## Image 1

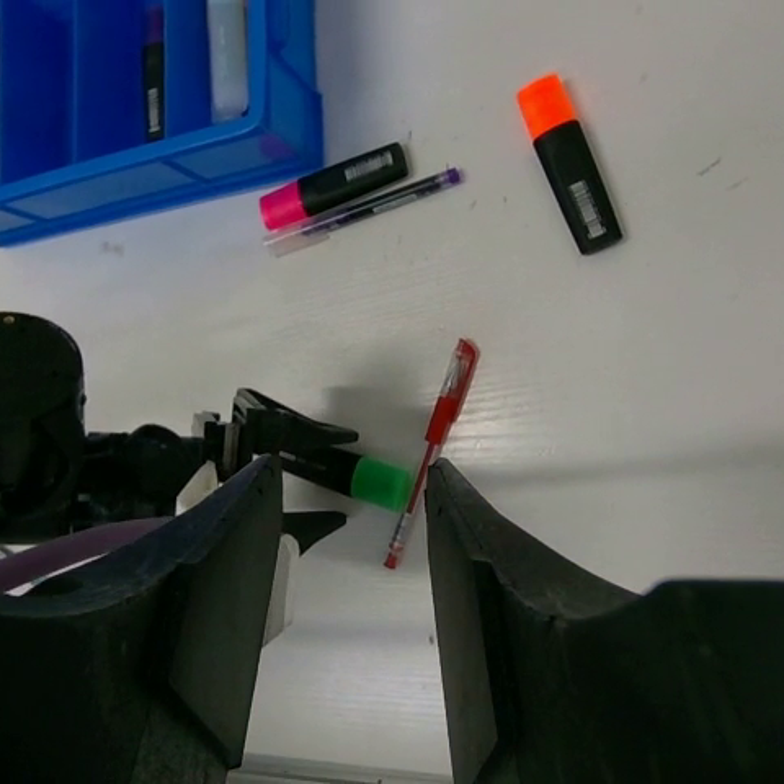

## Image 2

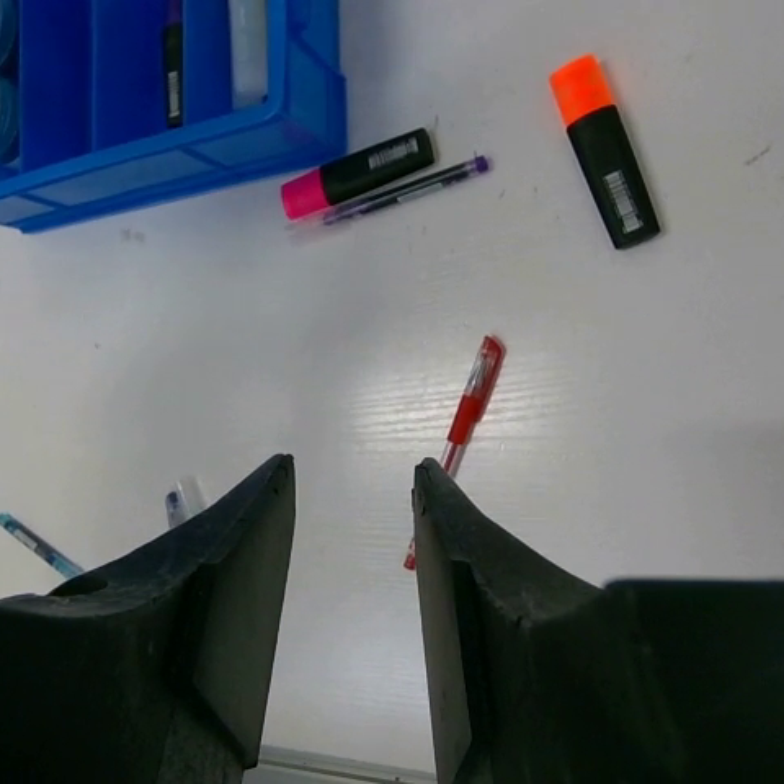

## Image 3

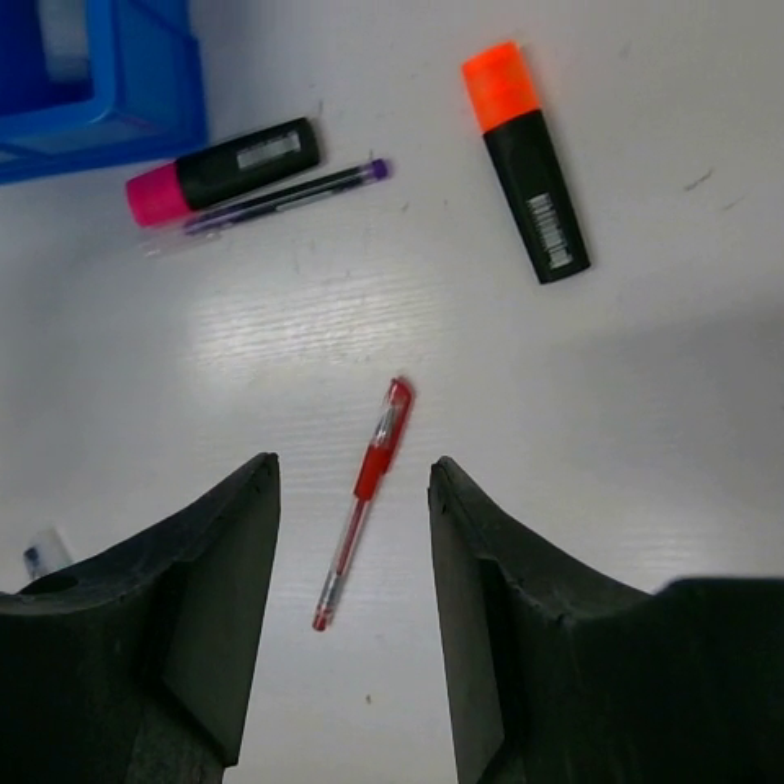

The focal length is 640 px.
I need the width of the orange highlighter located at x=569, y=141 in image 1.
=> roughly 2.6 centimeters
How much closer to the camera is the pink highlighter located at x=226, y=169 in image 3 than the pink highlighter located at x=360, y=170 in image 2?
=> 8.4 centimeters
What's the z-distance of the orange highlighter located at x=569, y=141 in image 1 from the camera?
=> roughly 35.7 centimeters
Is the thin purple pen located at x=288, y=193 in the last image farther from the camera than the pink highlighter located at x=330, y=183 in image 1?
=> no
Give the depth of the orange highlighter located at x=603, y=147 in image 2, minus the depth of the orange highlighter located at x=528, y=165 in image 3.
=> 5.6 centimeters
